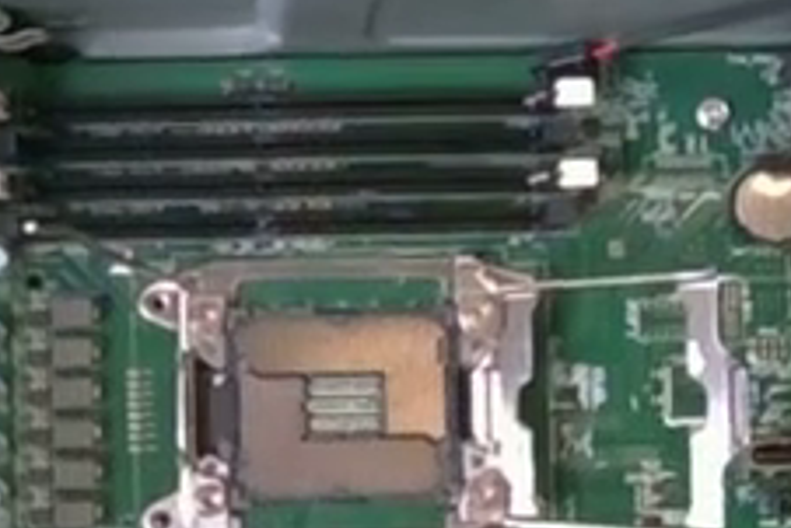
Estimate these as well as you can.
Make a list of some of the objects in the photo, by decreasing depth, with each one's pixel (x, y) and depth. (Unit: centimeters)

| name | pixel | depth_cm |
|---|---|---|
| black RAM slot | [243, 176] | 35.9 |
| black RAM slot | [481, 110] | 35.8 |
| black RAM slot | [208, 218] | 35.7 |

